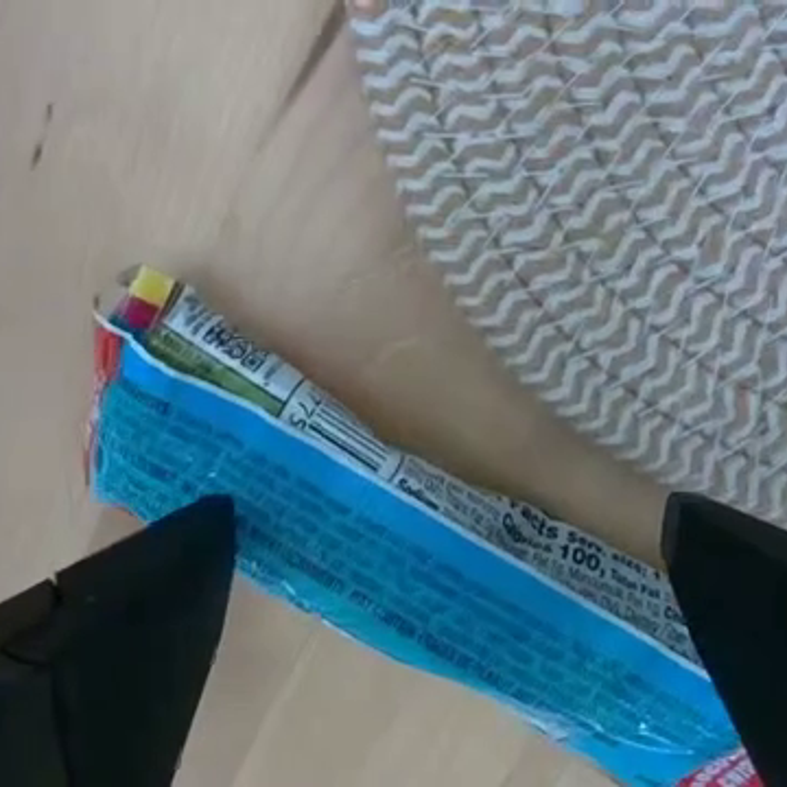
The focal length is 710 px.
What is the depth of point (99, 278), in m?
0.127
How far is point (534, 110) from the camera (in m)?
0.108
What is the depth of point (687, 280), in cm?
11.2
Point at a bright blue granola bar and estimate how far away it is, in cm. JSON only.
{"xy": [401, 556], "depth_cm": 11.1}
